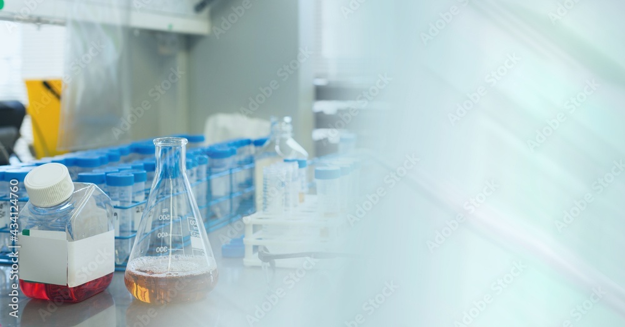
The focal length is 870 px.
the clear plastic test tube at (328, 190) measured width: 3 centimeters
real length of the test tube with blue cap at (121, 211): 11 centimeters
the conical flask distance to camera: 99 centimeters
